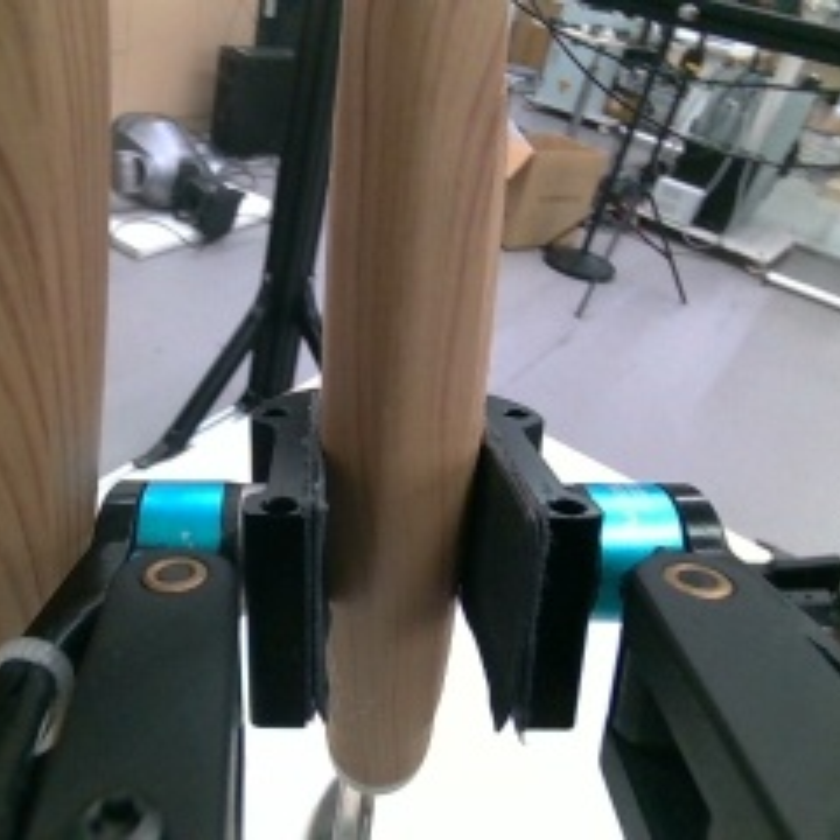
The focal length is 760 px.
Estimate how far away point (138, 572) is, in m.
0.071
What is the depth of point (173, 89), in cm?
307.7
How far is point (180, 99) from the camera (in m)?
3.133
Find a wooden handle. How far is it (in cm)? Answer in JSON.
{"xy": [421, 99], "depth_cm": 7.0}
